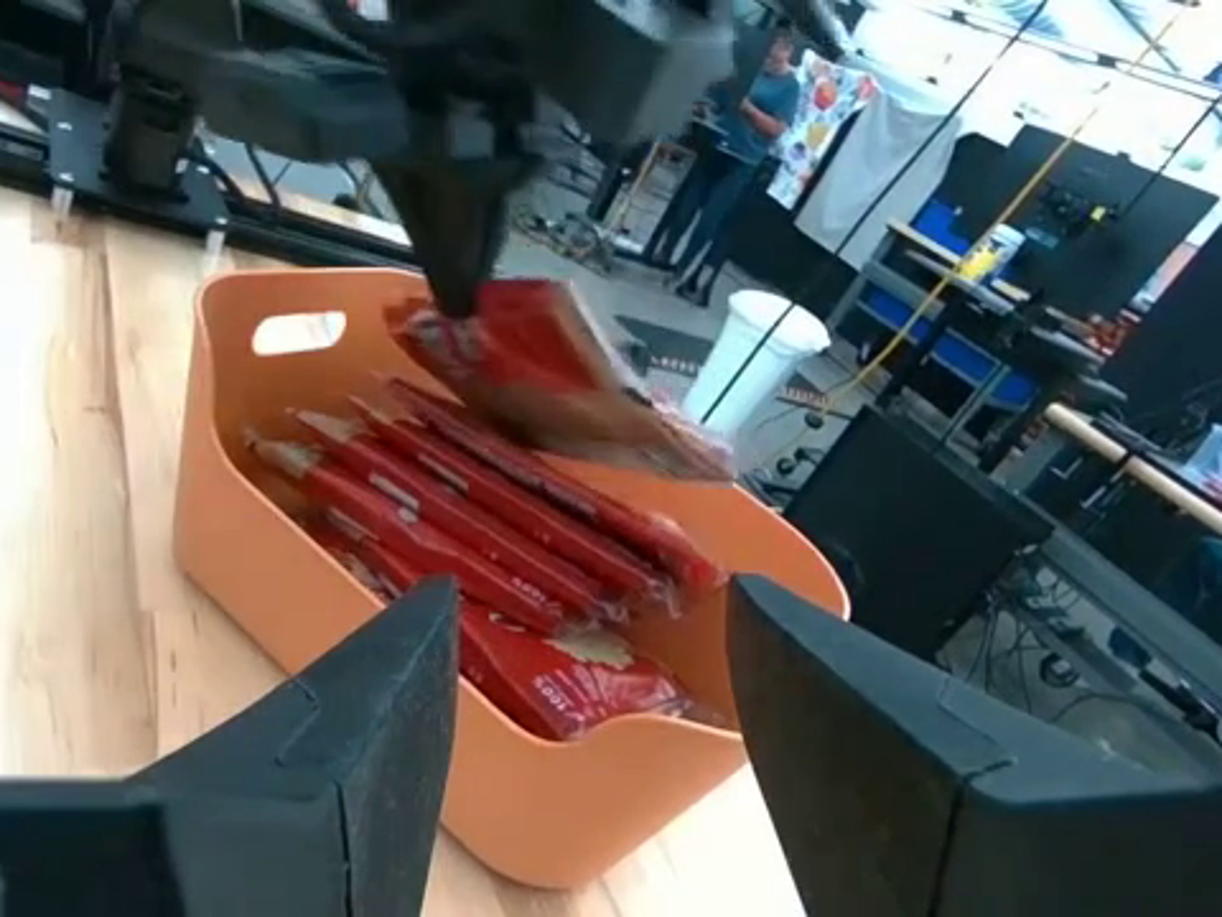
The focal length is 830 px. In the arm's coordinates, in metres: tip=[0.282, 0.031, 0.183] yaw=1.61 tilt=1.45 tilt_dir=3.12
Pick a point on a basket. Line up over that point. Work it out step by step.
Basket: pixel (263, 546)
Going straight down, the gripper lands: below the picture
Error right in the picture ≈ -0.053 m
Error up in the picture ≈ 0.167 m
Picture right, in the arm's axes = (cos(yaw), sin(yaw)) = (cos(1.61), sin(1.61)) = (-0.039, 0.999)
Picture up, in the arm's axes = (-sin(yaw), cos(yaw)) = (-0.999, -0.039)
Move = error right × picture right + error up × picture up = -0.053 × (-0.039, 0.999) + 0.167 × (-0.999, -0.039) = (-0.165, -0.059) m
New position = tip + move = (0.282, 0.031) + (-0.165, -0.059) = (0.117, -0.028) m
Length of the move = √((-0.165)² + (-0.059)²) = 0.175 m
Lined up already (within 0.02 m)? 0.175 ≥ 0.02, so no
